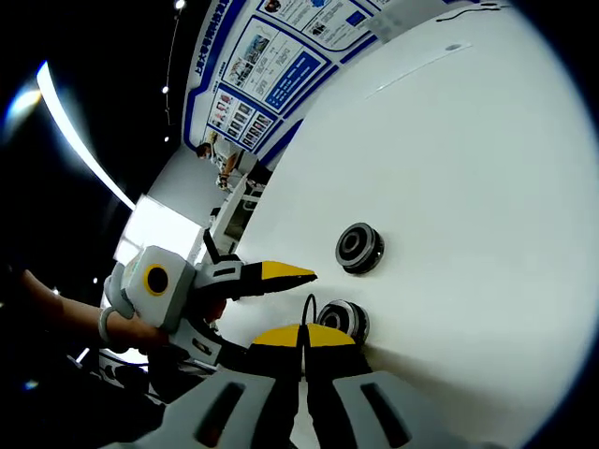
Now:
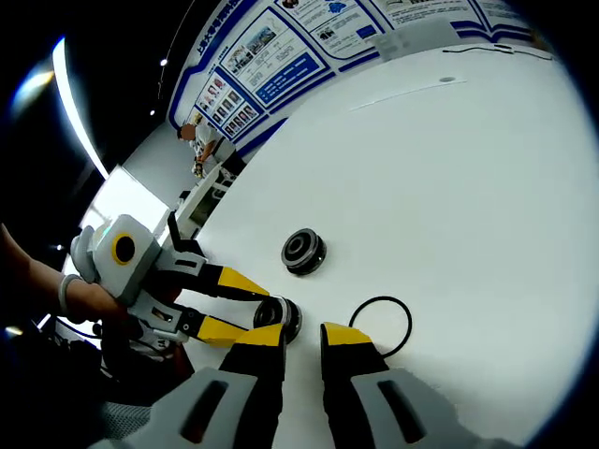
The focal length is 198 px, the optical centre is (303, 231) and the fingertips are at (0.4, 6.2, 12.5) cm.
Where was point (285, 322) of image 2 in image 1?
[353, 328]
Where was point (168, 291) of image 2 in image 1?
[212, 307]
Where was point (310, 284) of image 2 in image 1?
[373, 283]
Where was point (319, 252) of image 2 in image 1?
[378, 246]
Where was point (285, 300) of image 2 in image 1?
[350, 305]
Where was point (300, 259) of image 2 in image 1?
[359, 257]
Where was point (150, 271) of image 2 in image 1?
[189, 293]
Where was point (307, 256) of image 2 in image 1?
[366, 253]
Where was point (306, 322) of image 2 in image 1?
[374, 325]
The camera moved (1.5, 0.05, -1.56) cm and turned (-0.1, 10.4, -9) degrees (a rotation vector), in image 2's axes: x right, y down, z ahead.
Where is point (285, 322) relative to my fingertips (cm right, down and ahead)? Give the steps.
Match in image 1: (353, 328)
Lens distortion: too large to triangulate
Depth ~ 14.0 cm
Right of the camera ~ -1.4 cm
Down from the camera ~ 7.0 cm
From the fingertips = (right, down, depth) - fingertips = (-1.4, 7.0, 14.0) - (0.4, 6.2, 12.5) = (-1.8, 0.8, 1.5) cm
Between the fingers? maybe
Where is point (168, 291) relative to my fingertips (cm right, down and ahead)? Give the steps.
Match in image 1: (212, 307)
Lens distortion: too large to triangulate
Depth ~ 17.0 cm
Right of the camera ~ -14.5 cm
Down from the camera ~ 6.4 cm
From the fingertips = (right, down, depth) - fingertips = (-14.5, 6.4, 17.0) - (0.4, 6.2, 12.5) = (-14.9, 0.2, 4.5) cm
Between the fingers? no
